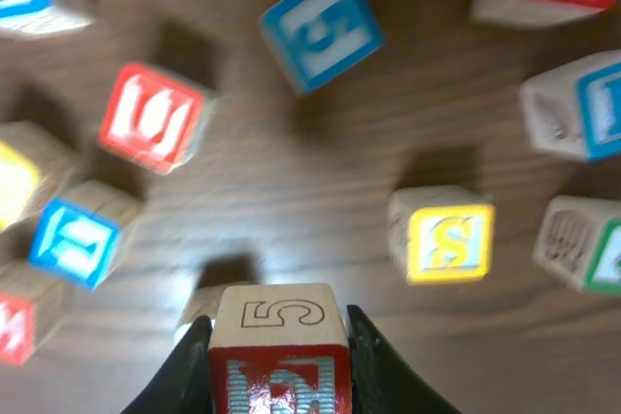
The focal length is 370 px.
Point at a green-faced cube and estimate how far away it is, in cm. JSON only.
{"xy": [587, 247], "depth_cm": 14.4}
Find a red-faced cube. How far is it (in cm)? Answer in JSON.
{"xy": [280, 357], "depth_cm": 7.7}
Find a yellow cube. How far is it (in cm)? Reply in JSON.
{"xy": [12, 165], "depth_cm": 14.3}
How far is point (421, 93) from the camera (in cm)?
15.7
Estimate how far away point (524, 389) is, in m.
0.196
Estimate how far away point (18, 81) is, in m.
0.163
